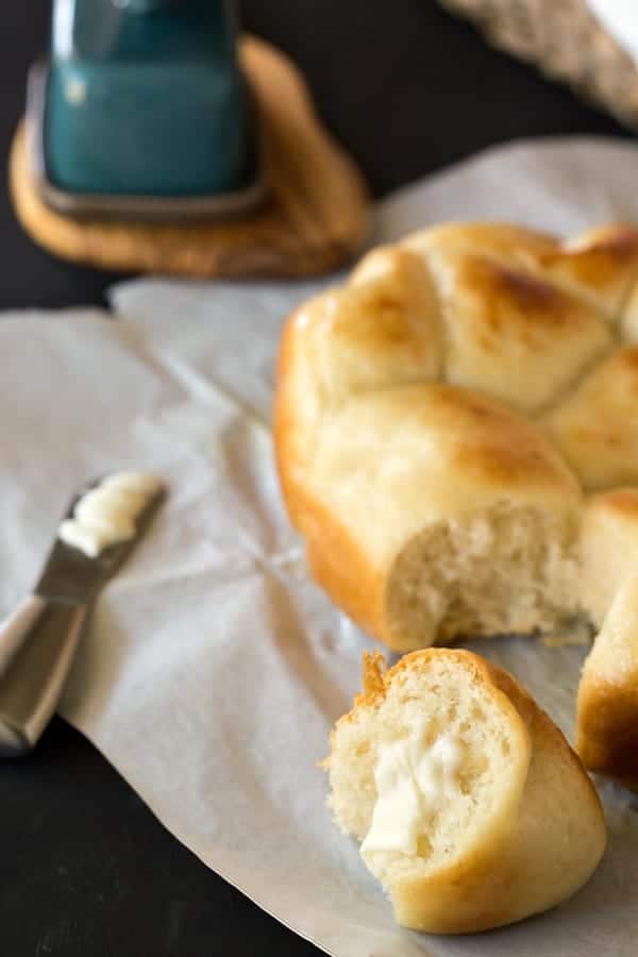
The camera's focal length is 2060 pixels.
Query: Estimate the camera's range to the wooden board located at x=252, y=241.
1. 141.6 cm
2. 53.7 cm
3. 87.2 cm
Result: 3
